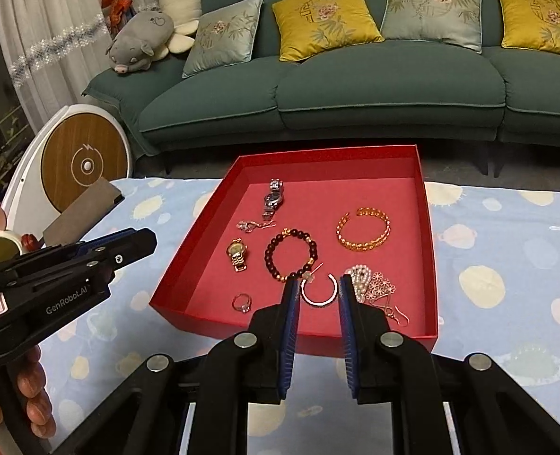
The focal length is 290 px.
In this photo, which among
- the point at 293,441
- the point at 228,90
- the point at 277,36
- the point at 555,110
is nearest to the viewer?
the point at 293,441

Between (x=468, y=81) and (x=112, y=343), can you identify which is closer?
(x=112, y=343)

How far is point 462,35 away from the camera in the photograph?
0.74 meters

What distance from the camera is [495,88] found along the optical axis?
1.859 ft

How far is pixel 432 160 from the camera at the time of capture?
946mm

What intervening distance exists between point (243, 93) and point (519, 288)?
36.95 inches

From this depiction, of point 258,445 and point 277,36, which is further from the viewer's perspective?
point 277,36

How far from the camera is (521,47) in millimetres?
629

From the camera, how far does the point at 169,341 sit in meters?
0.27

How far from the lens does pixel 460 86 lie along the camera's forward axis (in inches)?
23.99

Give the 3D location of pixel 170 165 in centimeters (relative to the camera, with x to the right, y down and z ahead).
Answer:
(-60.8, -32.9, 149.6)

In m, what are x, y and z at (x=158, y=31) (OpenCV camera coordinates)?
(-0.629, -0.922, 1.087)

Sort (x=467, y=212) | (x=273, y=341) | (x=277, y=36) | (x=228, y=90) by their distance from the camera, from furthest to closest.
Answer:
(x=277, y=36), (x=228, y=90), (x=467, y=212), (x=273, y=341)

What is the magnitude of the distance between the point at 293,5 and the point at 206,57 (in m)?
0.47

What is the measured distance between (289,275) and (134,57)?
4.210 ft

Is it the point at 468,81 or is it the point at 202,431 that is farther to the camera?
the point at 468,81

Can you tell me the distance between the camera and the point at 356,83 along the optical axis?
2.425ft

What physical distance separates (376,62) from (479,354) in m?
0.92

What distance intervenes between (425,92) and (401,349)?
79.1 centimetres

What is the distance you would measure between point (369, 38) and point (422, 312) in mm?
1079

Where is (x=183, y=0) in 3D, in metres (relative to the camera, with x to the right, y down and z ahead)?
(-0.638, -1.333, 1.287)

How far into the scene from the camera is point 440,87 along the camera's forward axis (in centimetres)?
63.5

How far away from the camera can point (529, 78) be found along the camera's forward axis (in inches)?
20.30
